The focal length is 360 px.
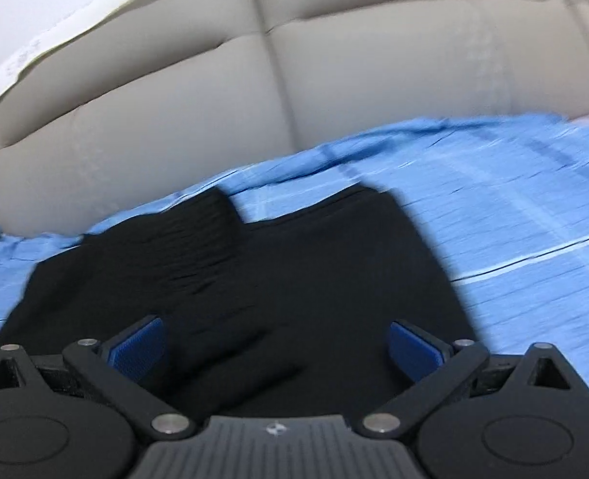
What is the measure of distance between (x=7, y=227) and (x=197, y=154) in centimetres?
46.0

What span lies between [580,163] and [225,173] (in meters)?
0.446

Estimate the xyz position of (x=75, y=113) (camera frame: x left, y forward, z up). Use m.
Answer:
(0.395, 0.534, 0.226)

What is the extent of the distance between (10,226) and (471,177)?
2.597 ft

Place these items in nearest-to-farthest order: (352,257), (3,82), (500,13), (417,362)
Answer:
(417,362) < (352,257) < (500,13) < (3,82)

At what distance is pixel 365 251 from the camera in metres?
0.207

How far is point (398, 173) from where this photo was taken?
361 millimetres

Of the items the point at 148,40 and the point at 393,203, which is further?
the point at 148,40

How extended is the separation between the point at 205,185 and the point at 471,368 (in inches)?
18.13

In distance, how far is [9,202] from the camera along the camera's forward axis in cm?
56.1

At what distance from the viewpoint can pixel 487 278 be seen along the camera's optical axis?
0.188 m

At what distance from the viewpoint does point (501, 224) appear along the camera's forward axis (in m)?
0.224

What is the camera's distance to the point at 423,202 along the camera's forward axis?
0.931 feet

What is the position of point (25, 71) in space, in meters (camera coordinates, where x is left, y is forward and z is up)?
(0.541, 0.515, 0.338)

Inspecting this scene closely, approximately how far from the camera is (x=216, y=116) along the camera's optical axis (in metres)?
0.520

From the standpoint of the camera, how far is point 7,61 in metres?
0.531

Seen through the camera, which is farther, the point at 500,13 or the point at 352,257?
the point at 500,13

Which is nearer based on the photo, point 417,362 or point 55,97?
point 417,362

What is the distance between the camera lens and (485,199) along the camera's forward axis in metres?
0.259

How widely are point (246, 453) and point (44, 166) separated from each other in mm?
686

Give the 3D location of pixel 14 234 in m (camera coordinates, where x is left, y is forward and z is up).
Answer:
(0.565, 0.566, 0.006)

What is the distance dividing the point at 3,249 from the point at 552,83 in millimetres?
1053

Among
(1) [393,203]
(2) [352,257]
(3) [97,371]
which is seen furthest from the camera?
(1) [393,203]
